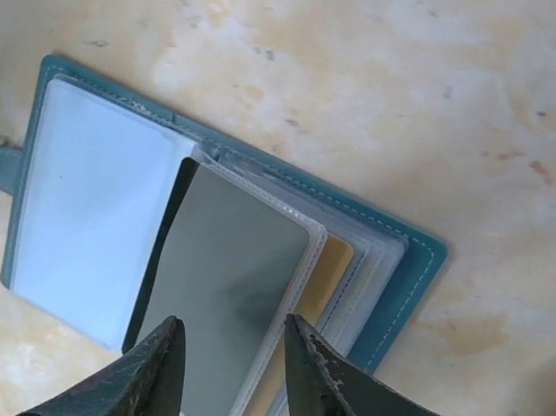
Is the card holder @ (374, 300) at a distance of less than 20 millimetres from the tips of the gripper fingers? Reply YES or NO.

NO

